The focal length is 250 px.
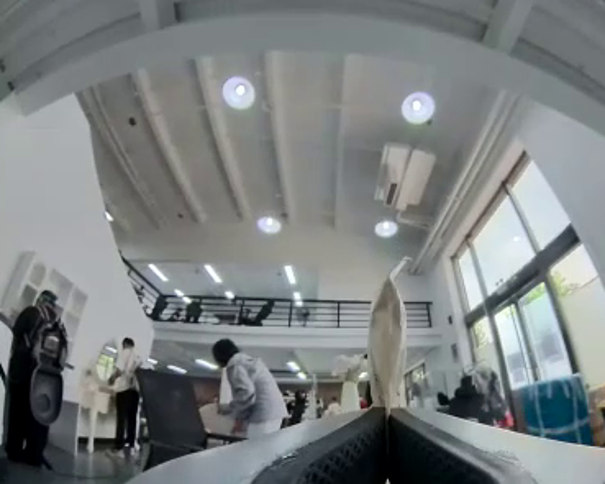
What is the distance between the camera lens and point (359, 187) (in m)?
6.091

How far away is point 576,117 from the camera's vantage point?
936 millimetres

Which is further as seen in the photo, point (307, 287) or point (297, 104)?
point (307, 287)

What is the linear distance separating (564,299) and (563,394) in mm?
1902

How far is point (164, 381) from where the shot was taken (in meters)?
1.240

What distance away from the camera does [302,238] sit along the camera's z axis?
7269 millimetres

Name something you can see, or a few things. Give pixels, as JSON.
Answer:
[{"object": "toothbrush", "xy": [389, 337]}]

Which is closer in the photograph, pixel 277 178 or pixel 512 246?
pixel 512 246

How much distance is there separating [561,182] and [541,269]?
52.63 inches

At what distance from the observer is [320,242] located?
7.170m

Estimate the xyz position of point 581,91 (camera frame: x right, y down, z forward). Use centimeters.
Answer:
(155.6, -107.1, 82.0)

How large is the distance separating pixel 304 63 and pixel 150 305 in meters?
6.963

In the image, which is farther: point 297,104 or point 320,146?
point 320,146

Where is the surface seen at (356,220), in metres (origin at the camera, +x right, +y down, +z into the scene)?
(1.474, -0.620, 6.885)

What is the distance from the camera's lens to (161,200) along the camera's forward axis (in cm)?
722.7

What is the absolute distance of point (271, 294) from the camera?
7.517 m

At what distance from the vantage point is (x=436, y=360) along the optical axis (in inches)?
204.74

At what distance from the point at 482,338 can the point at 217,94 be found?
7.455m
